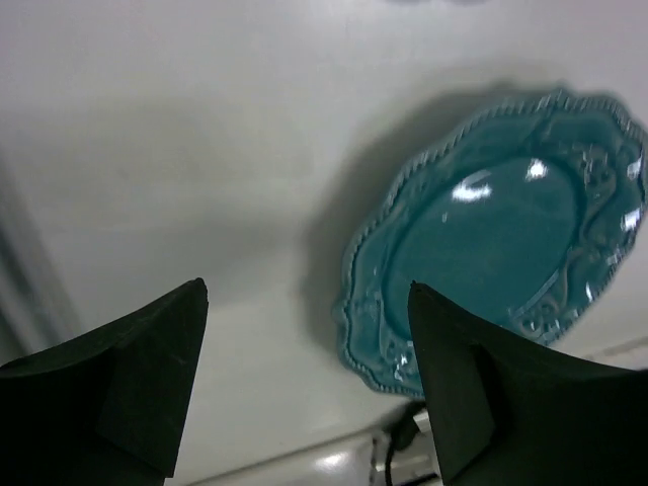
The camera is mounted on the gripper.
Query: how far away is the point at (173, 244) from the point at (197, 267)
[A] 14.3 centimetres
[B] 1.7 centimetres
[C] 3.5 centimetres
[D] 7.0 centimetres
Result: [B] 1.7 centimetres
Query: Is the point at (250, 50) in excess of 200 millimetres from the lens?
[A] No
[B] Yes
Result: [A] No
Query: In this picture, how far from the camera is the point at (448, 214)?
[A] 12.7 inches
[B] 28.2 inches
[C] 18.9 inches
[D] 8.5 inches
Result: [D] 8.5 inches
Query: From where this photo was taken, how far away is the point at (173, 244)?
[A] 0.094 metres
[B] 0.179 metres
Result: [B] 0.179 metres
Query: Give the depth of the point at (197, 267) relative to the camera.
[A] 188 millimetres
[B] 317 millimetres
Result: [A] 188 millimetres
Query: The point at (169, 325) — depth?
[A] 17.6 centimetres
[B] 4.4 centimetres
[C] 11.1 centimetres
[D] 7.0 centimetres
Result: [C] 11.1 centimetres
